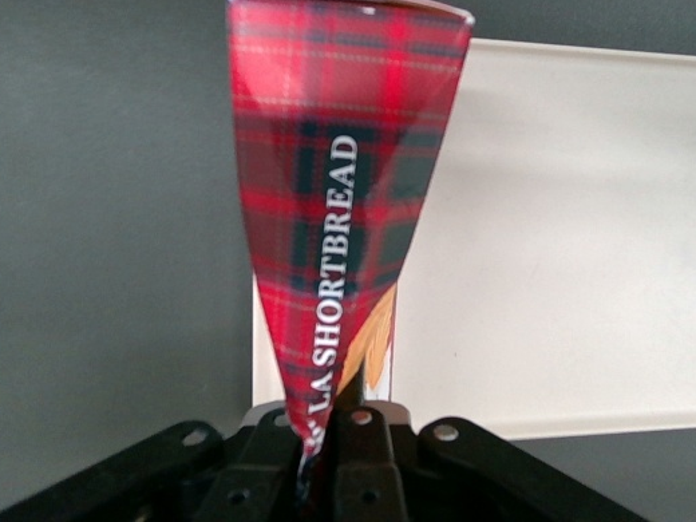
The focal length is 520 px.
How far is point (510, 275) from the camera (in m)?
0.347
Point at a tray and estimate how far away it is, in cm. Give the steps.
Location: (596, 277)
Endpoints: (583, 433), (613, 51)
Size in pixels = sqrt((613 - 583)^2 + (433 - 51)^2) = 383 px
Real size: about 27.1 cm
Distance = focal length * real size / size in pixels = 520 * 27.1 / 383 = 36.8 cm
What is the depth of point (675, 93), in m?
0.338
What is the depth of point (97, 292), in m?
0.309
